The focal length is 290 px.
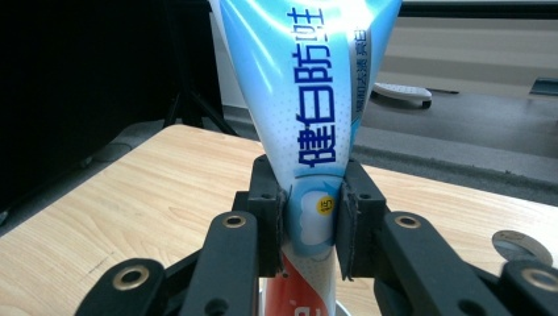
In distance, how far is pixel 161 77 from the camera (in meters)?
1.485

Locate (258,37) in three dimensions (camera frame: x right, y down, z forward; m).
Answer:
(-0.005, -0.032, 0.076)

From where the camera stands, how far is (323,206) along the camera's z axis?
3.35 inches

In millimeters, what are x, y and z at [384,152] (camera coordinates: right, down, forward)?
(557, -35, 1483)

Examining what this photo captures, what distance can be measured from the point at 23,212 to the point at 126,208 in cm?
126.8

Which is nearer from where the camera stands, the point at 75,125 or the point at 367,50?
the point at 367,50

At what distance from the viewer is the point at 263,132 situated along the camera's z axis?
3.25 inches

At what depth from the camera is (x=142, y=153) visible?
480 millimetres

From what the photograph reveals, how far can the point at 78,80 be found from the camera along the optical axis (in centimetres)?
116.3

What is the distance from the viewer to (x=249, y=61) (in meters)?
0.078

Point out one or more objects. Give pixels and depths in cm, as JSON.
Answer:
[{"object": "blue-and-white toothpaste tube", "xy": [309, 84], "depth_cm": 7.7}]

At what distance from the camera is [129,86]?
4.461ft

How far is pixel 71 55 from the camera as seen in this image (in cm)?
110.8

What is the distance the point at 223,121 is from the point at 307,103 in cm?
154.3

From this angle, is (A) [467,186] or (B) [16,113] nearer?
(B) [16,113]

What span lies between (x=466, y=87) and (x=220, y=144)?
123.6cm

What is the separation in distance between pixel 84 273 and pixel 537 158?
5.948 feet

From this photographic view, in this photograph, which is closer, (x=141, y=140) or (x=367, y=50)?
(x=367, y=50)
